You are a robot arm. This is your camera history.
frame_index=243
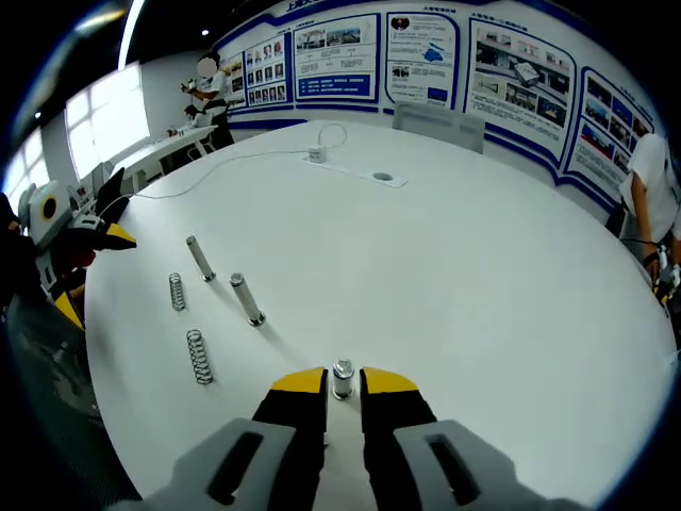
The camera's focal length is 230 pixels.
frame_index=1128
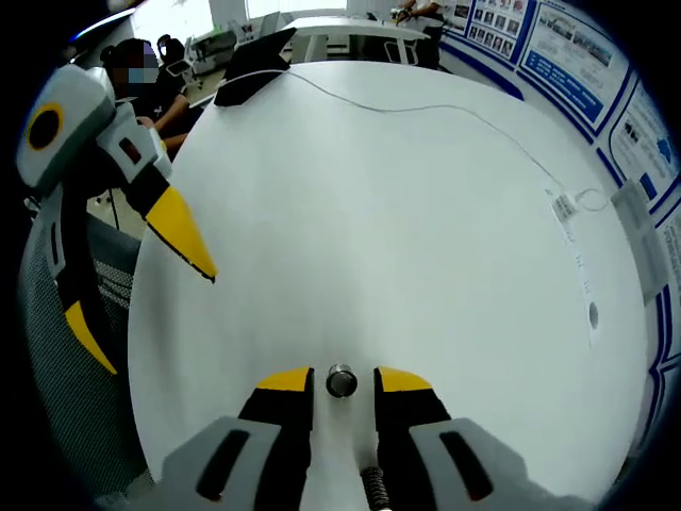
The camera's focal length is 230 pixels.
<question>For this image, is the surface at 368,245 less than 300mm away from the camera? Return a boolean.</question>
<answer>True</answer>
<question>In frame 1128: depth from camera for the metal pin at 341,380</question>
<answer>104mm</answer>
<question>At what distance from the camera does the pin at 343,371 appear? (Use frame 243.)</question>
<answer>112mm</answer>
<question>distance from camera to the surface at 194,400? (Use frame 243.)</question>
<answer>130mm</answer>
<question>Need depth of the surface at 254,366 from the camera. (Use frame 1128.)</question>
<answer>147mm</answer>
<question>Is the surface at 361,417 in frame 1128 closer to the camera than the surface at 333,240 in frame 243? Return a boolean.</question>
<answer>True</answer>
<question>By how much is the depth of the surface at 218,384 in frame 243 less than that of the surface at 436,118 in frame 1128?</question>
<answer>139mm</answer>
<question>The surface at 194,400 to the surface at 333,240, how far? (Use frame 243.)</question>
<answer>235mm</answer>
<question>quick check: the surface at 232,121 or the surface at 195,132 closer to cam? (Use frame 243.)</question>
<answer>The surface at 195,132</answer>
